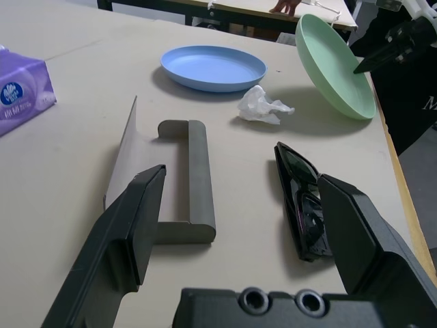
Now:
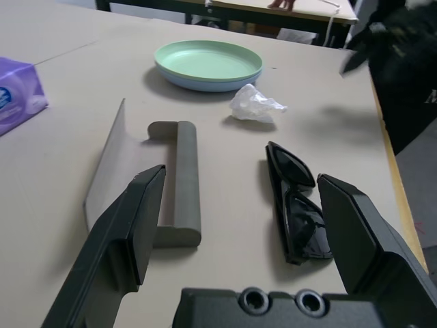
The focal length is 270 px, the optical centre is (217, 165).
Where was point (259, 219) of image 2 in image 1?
[270, 217]
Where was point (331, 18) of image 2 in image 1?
[331, 24]
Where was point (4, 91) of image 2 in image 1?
[15, 87]
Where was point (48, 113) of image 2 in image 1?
[57, 110]
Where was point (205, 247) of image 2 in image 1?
[219, 243]
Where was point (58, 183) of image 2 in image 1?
[70, 179]
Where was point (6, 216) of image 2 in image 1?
[19, 210]
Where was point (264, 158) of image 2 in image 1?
[273, 158]
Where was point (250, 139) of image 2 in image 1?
[258, 140]
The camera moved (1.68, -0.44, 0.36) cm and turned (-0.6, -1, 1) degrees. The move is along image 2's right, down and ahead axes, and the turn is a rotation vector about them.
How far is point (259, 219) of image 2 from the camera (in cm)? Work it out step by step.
Same point in image 1: (270, 217)
Lens distortion: small
Without the rotation = (270, 217) rotated by (0.6, 1, -1) degrees = (276, 213)
Disparity in x = 276 - 259 = 17 px
Pixels from centre = 276 - 217 = 59 px
Depth = (focal length · move right - pixels from centre · move ahead) / disparity = (270 · 1.68 - 59 · 0.36) / 17 = (453.6 - 21.24) / 17 = 432.36 / 17 = 25.4 cm
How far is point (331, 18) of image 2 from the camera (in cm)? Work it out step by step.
Same point in image 1: (331, 24)
Lens distortion: small
Without the rotation = (331, 24) rotated by (0.6, 1, -1) degrees = (335, 17)
Disparity in x = 335 - 331 = 4 px, too small to triangulate
Estimated depth ≈ 103.6 cm
